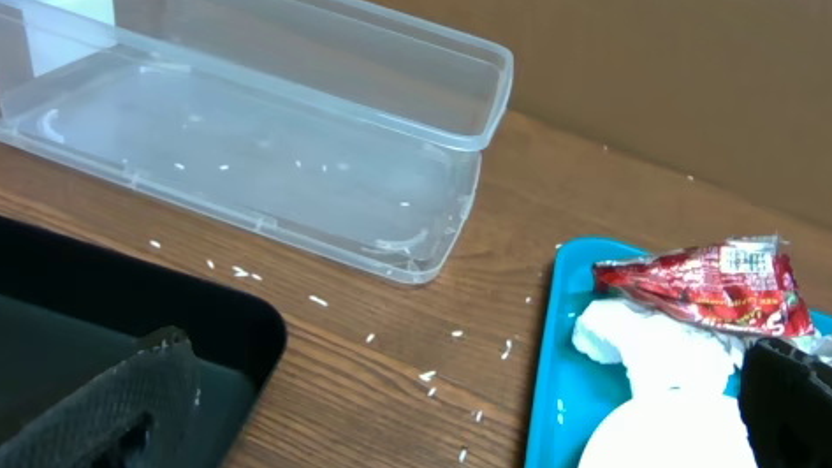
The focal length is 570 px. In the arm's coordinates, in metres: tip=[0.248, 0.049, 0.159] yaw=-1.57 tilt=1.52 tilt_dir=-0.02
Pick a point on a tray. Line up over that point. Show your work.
Tray: pixel (581, 386)
Going straight down, the gripper lands: below the picture
Error right in the picture ~ 0.113 m
Error up in the picture ~ 0.149 m
Picture right, in the arm's axes = (cos(yaw), sin(yaw)) = (cos(-1.57), sin(-1.57)) = (0.001, -1.000)
Picture up, in the arm's axes = (-sin(yaw), cos(yaw)) = (1.000, 0.001)
Move = error right * picture right + error up * picture up = 0.113 * (0.001, -1.000) + 0.149 * (1.000, 0.001) = (0.149, -0.113) m
Goal = tip + move = (0.248, 0.049) + (0.149, -0.113) = (0.397, -0.064) m
Distance to move = sqrt(0.149**2 + (-0.113)**2) = 0.187 m
Lined up already (within 0.02 m)? 0.187 >= 0.02, so no
